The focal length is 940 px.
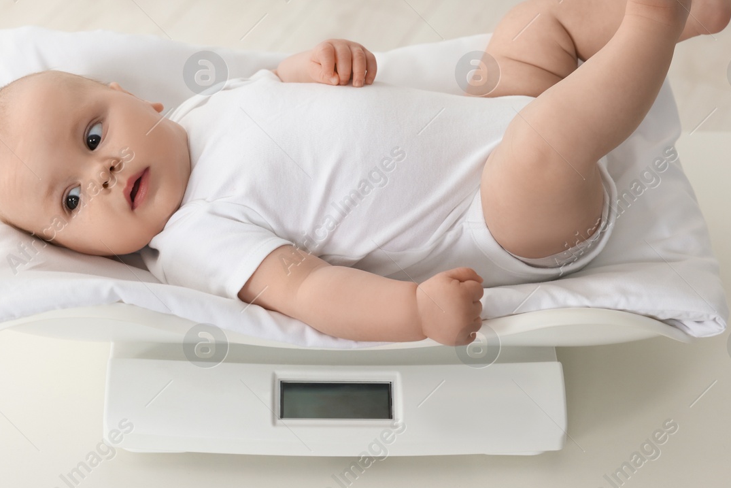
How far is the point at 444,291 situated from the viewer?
31.0 inches

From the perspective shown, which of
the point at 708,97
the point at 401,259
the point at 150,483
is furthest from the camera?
the point at 708,97

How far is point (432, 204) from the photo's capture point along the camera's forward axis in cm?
101

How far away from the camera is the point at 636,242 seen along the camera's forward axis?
972 mm

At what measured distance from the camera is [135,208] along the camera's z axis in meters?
1.01

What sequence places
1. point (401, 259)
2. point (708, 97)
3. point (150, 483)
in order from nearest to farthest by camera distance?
1. point (150, 483)
2. point (401, 259)
3. point (708, 97)

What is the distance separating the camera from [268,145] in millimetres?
1020

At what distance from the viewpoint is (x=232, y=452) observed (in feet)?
2.74

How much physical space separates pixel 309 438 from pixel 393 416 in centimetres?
8

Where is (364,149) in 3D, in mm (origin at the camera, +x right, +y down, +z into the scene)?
(-1, -101, 1007)

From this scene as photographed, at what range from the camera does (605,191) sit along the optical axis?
0.99 metres

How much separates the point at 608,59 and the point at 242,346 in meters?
0.42

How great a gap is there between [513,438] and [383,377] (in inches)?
4.9

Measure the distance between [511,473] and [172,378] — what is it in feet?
1.03

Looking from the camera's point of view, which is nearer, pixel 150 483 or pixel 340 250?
pixel 150 483

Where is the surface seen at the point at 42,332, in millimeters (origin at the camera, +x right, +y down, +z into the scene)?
(-277, 76, 807)

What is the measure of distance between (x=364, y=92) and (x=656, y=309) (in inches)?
15.8

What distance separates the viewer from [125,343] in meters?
0.85

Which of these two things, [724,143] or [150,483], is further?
[724,143]

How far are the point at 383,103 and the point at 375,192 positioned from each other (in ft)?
0.34

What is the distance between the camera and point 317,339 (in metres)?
0.84

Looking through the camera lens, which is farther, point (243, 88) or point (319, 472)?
point (243, 88)

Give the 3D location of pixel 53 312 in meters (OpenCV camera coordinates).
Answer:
(-0.26, 0.06, 0.77)
